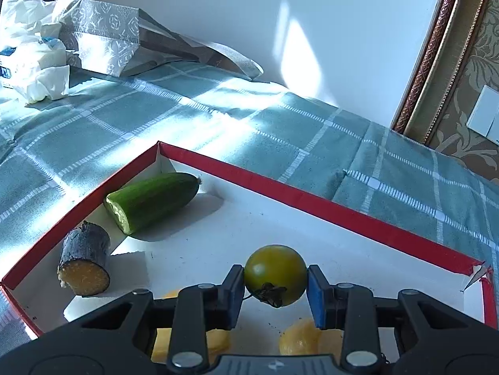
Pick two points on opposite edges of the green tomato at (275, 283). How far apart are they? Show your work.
Real size: about 2.9 cm
Edge pixels: (275, 245), (275, 307)
Size in pixels = 307 - 245 = 62 px
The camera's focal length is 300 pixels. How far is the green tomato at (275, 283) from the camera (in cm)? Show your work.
Distance = focal length * real size / size in pixels = 300 * 2.9 / 62 = 14.0 cm
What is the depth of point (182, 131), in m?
0.333
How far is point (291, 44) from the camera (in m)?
0.598
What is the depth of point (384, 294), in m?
0.213
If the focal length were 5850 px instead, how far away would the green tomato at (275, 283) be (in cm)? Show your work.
Distance = focal length * real size / size in pixels = 5850 * 2.9 / 62 = 273.6 cm
